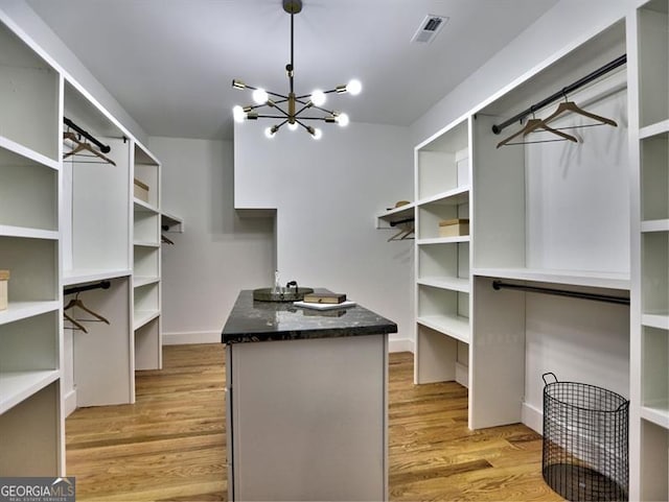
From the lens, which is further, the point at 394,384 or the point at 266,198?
the point at 266,198

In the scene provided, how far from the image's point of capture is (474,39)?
96.0 inches

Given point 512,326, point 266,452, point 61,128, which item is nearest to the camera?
point 266,452

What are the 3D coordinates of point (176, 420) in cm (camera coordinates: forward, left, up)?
(244, 109, -116)

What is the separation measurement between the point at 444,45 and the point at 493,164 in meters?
0.95

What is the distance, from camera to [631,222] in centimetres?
125

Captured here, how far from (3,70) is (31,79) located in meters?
0.09

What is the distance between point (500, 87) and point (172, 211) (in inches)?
148

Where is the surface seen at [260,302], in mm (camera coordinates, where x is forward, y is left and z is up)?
(2088, 434, -301)

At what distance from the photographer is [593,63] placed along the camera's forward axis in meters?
1.72

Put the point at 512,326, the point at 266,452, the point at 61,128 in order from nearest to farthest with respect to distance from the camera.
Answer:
the point at 266,452
the point at 61,128
the point at 512,326

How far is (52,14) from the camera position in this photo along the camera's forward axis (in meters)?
2.15

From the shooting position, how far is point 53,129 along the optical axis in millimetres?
1577

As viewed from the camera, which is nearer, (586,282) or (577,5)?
(586,282)

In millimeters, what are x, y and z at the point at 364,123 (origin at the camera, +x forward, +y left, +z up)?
(4027, -338, 1448)

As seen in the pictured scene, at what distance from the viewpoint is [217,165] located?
451 centimetres

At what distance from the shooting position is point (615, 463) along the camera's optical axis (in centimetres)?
174

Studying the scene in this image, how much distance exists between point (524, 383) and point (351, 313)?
4.89ft

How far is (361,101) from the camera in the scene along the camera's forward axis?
346 centimetres

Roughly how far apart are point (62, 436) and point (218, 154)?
357 centimetres

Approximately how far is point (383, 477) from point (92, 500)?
1.35 meters

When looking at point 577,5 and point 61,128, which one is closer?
point 61,128

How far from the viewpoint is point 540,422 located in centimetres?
221
